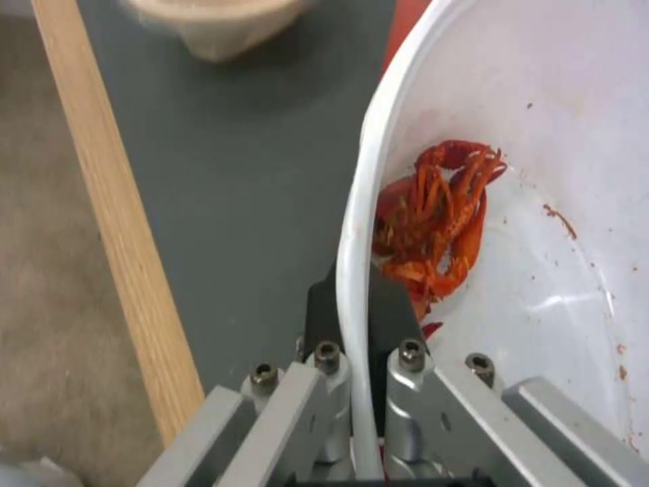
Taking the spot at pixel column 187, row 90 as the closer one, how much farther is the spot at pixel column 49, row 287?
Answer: 0.630 m.
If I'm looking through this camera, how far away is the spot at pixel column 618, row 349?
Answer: 0.187 m.
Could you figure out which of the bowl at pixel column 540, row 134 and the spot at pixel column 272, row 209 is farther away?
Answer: The spot at pixel column 272, row 209.
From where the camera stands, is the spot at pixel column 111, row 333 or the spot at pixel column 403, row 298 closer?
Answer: The spot at pixel column 403, row 298.
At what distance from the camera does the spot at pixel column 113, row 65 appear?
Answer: 0.293 m.
